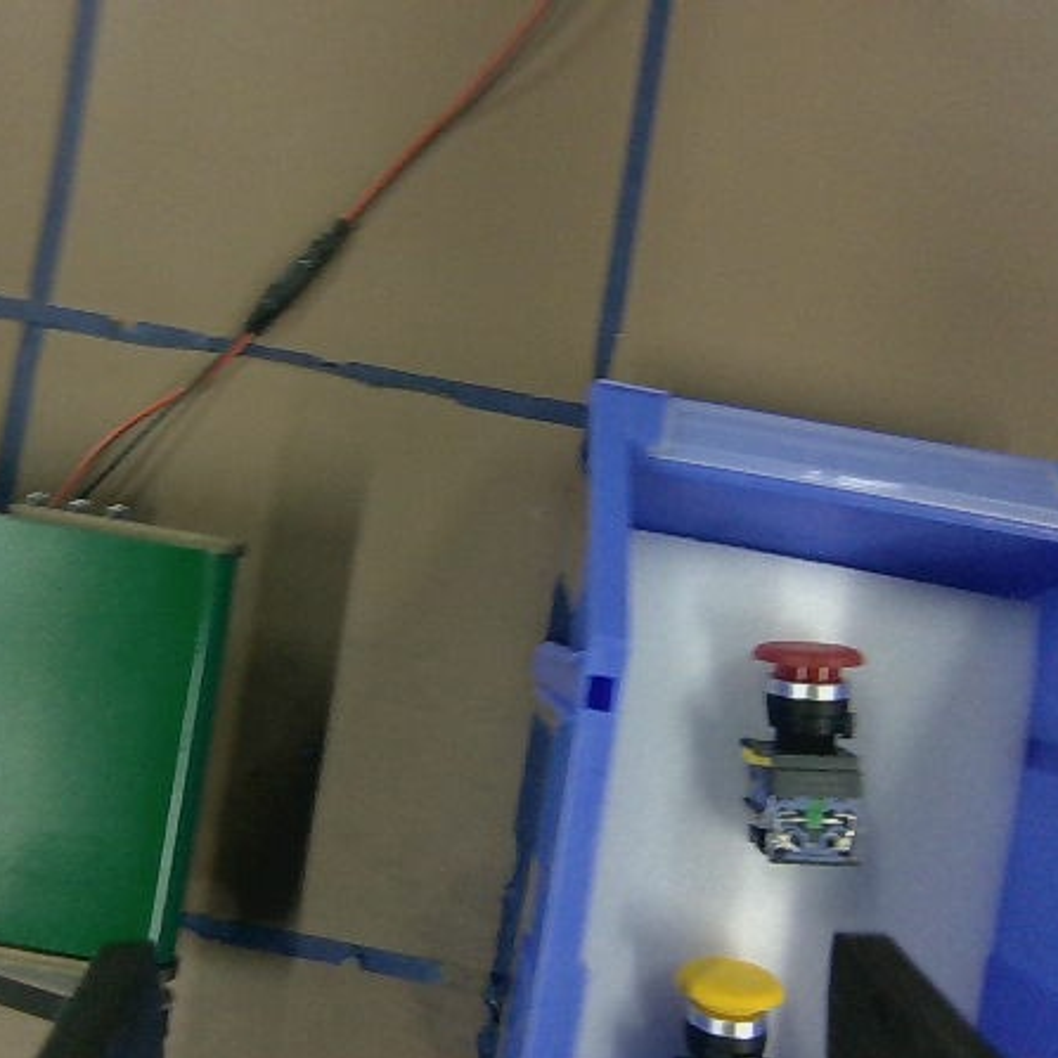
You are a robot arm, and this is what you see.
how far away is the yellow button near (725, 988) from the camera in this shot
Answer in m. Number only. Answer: 0.397
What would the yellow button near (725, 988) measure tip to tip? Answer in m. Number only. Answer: 0.038
